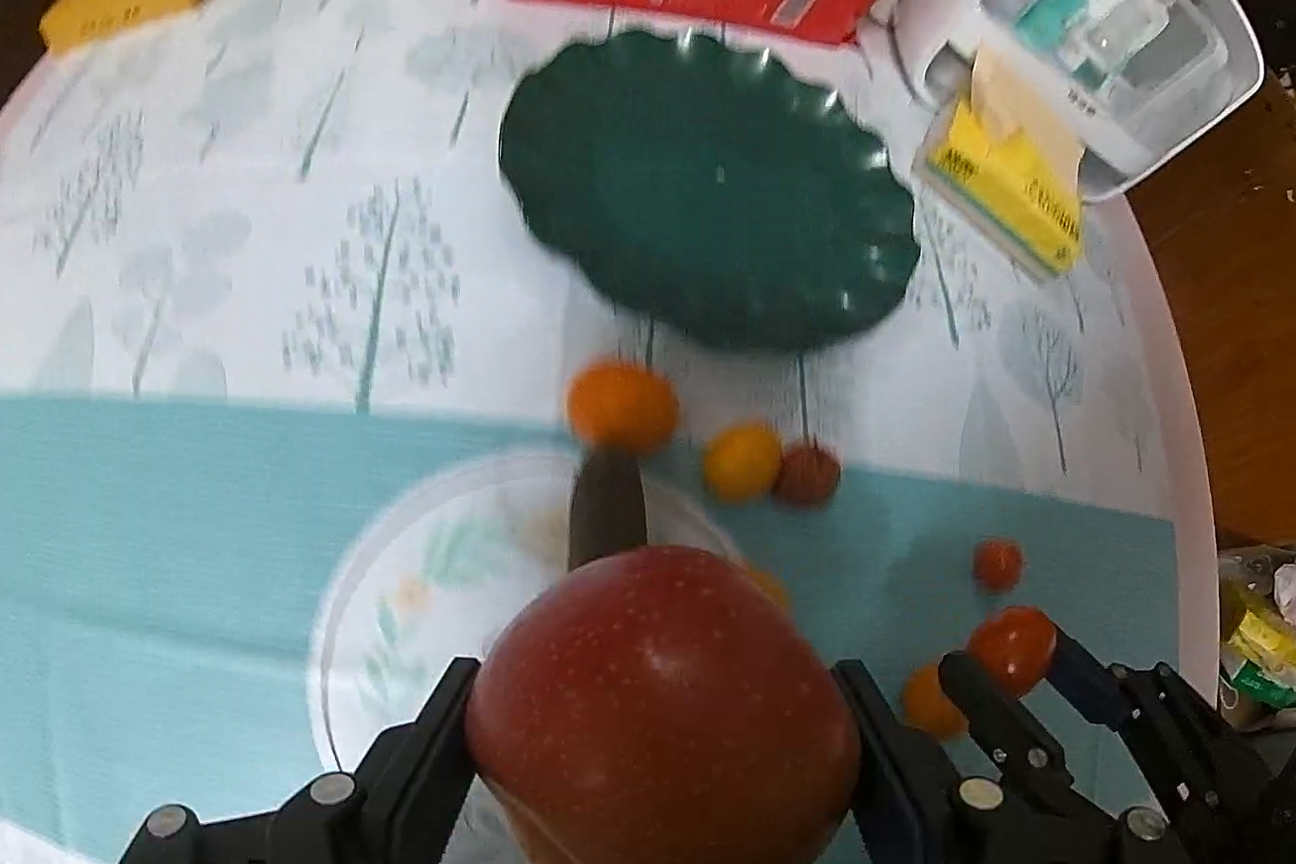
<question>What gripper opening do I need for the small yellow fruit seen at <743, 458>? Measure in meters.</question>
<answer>0.036 meters</answer>
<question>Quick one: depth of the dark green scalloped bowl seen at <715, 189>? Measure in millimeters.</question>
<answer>304 millimeters</answer>
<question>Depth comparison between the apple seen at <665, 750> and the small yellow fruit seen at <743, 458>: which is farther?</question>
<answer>The small yellow fruit</answer>
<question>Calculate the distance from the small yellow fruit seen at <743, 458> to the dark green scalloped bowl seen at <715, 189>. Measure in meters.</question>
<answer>0.166 meters</answer>
